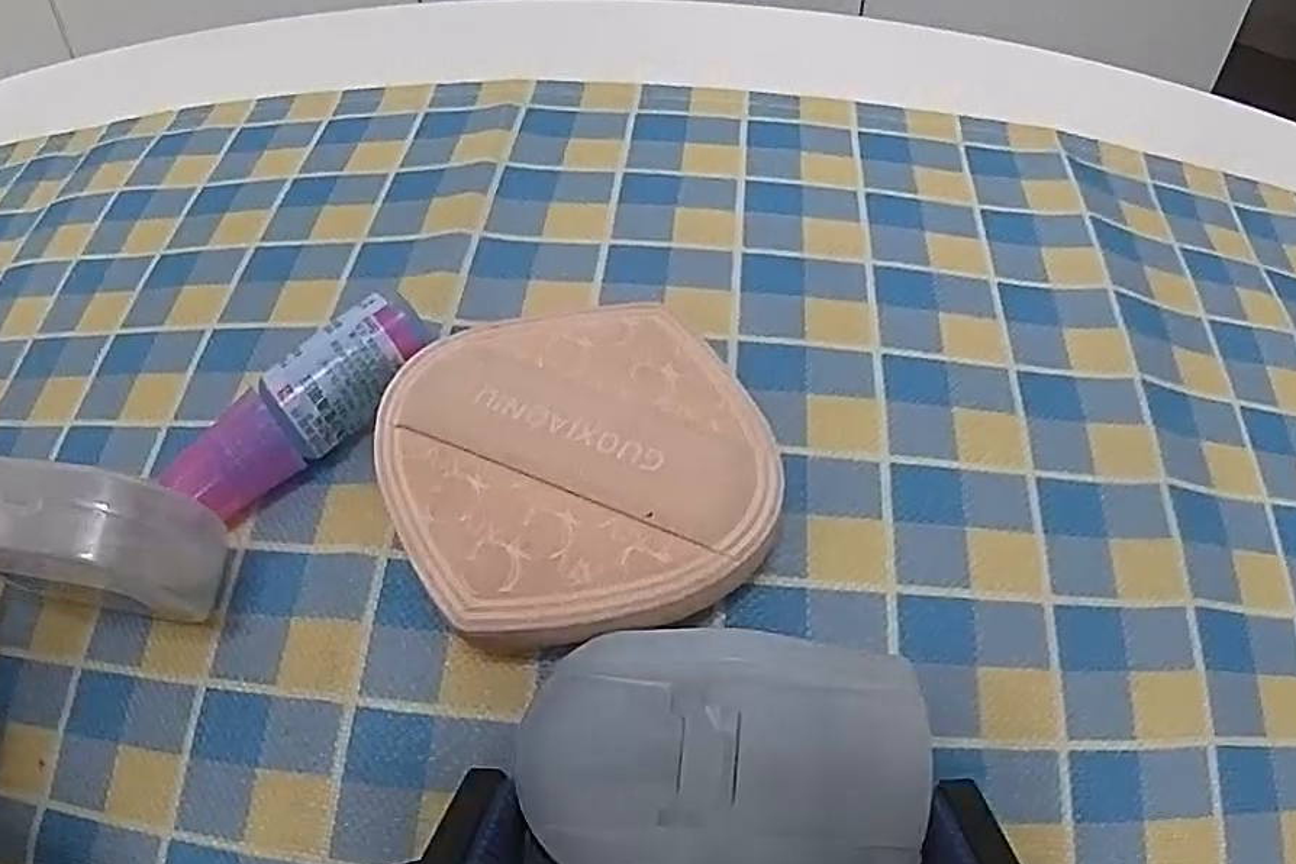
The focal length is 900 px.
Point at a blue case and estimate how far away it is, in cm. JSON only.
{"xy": [727, 764], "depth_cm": 11.3}
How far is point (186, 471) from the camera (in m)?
0.133
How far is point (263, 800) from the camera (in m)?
0.121
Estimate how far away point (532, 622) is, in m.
0.123
